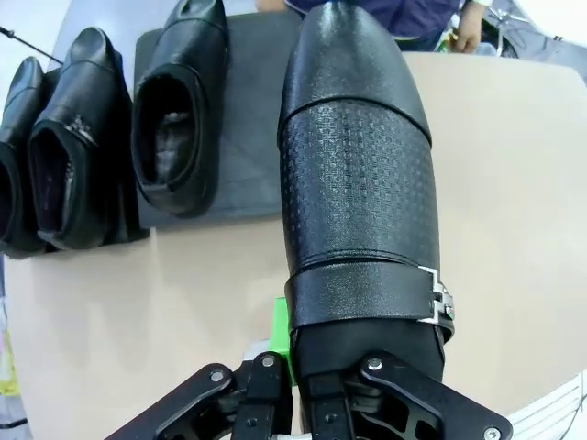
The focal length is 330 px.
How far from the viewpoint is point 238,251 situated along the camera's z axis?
0.412 metres

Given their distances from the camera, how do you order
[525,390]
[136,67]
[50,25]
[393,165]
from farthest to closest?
[50,25]
[525,390]
[136,67]
[393,165]

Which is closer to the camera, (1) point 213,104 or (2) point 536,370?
(1) point 213,104

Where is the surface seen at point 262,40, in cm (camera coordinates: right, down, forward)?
(-4.0, -22.1, 35.5)

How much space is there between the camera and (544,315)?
39.8cm

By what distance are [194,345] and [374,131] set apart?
1.169 ft

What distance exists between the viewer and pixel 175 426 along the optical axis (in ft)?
0.257

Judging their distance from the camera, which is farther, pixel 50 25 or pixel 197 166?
pixel 50 25

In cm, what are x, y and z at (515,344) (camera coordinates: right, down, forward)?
(32.0, 17.3, 38.9)

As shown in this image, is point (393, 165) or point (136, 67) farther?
point (136, 67)

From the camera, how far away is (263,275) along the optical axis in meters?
0.406

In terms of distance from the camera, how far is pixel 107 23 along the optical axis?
5.206ft

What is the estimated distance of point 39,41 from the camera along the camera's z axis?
1.470 metres

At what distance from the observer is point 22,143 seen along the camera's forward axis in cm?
27.6

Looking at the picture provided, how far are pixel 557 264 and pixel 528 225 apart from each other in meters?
0.087

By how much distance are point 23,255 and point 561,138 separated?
2.822 ft

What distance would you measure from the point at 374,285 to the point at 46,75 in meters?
0.482

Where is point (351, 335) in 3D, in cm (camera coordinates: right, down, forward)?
(1.8, 3.6, 10.4)

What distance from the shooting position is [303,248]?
0.124m

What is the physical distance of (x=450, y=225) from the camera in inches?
16.73

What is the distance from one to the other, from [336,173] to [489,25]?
2.503m

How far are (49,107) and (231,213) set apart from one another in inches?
9.23

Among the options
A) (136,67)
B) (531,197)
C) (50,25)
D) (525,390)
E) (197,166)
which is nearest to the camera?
(197,166)
